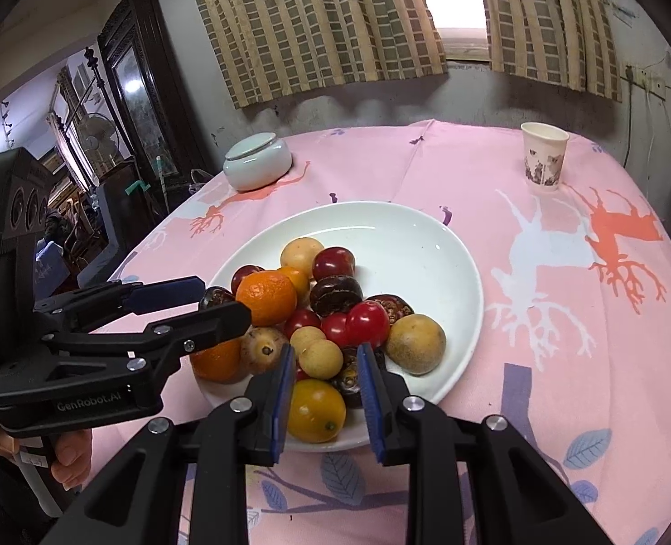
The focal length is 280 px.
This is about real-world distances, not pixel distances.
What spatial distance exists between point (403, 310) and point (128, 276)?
0.461 meters

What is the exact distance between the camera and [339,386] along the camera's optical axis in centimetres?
16.8

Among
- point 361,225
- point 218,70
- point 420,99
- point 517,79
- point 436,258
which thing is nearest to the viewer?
point 436,258

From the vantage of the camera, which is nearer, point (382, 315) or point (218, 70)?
point (382, 315)

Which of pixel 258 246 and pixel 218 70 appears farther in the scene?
pixel 218 70

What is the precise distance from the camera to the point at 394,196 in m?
0.361

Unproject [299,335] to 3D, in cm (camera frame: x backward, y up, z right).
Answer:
(-18.7, -4.3, -2.4)

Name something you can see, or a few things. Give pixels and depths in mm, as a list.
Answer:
- yellow-orange fruit [316, 412]: 136 mm

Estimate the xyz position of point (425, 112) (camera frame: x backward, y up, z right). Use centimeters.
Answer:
(-87.1, 59.3, 33.6)

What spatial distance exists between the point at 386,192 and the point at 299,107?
943 mm

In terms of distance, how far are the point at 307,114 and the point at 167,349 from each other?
1.212 meters

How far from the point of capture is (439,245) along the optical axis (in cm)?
24.2

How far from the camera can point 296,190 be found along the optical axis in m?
0.439

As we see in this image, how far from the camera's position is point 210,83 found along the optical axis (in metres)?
1.086

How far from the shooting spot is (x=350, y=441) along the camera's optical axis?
0.137 metres

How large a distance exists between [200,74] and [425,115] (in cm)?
113.5

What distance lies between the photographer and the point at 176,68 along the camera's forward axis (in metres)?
1.015

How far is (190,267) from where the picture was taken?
36.7cm
